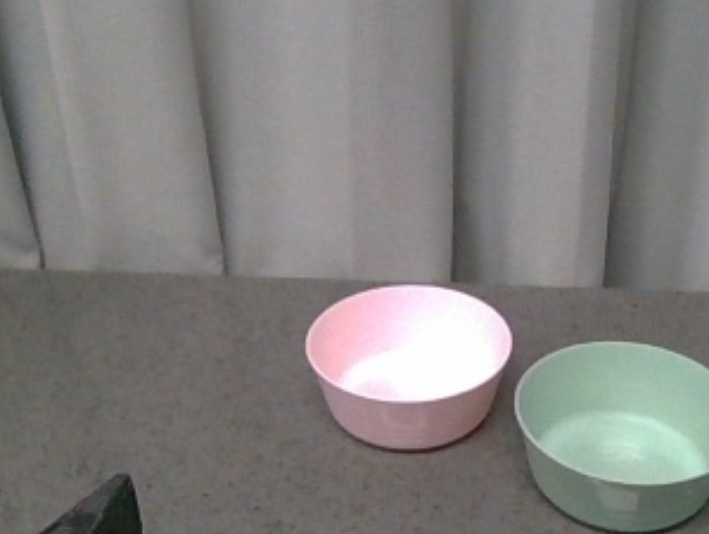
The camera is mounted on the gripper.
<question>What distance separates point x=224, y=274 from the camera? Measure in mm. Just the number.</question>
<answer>738</answer>
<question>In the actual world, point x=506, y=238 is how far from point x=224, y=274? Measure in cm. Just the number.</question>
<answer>21.8</answer>
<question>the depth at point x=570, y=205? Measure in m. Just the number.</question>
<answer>0.659</answer>
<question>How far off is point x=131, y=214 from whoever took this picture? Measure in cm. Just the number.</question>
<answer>70.5</answer>
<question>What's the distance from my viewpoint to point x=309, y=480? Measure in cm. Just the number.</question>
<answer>51.8</answer>
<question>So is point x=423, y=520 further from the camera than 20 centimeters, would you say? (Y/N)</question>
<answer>Y.</answer>
